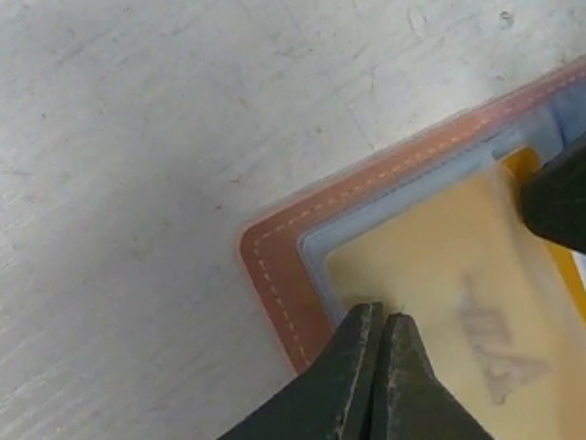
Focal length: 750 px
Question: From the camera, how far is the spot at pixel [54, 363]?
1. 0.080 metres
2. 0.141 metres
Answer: 2

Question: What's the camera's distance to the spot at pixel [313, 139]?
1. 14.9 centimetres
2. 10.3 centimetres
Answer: 1

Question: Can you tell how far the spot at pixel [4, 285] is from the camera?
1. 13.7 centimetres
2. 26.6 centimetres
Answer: 1

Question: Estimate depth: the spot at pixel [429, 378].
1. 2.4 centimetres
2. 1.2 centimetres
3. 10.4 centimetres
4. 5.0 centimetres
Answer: 3

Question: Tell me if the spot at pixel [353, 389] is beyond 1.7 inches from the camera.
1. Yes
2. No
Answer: 1

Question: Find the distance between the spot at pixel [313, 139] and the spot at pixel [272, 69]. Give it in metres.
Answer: 0.016 metres

